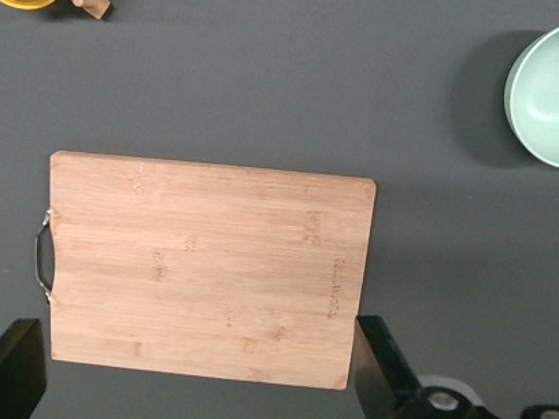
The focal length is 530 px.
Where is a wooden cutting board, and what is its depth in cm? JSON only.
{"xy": [197, 269], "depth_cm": 55.6}
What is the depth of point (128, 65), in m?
0.527
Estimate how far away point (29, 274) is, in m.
0.581
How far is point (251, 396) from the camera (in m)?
0.595
